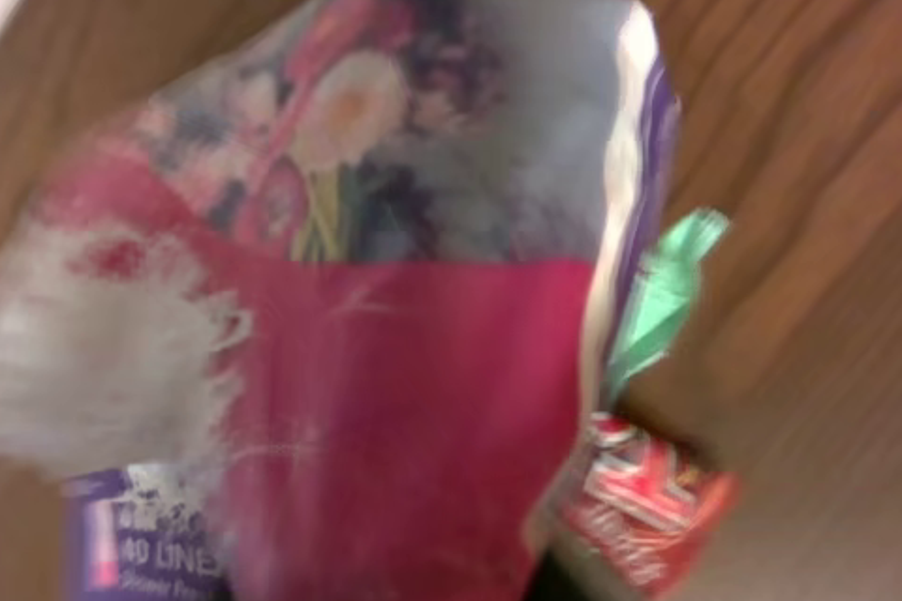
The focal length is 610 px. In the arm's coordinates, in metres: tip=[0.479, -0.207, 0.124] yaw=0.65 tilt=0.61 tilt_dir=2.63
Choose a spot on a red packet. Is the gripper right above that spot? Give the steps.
Red packet: at (645, 506)
Where the gripper would land: (482, 465)
Offset right in the picture ≈ 0.051 m
Offset up in the picture ≈ -0.007 m
Picture right, in the arm's axes = (cos(yaw), sin(yaw)) = (cos(0.65), sin(0.65)) = (0.796, 0.605)
Picture up, in the arm's axes = (-sin(yaw), cos(yaw)) = (-0.605, 0.796)
Move = offset right × picture right + offset up × picture up = 0.051 × (0.796, 0.605) + (-0.007) × (-0.605, 0.796) = (0.045, 0.025) m
Goal = tip + move = (0.479, -0.207) + (0.045, 0.025) = (0.524, -0.182) m
Length of the move = √(0.045² + 0.025²) = 0.051 m
Lined up (within 0.02 m)? 0.051 ≥ 0.02, so no
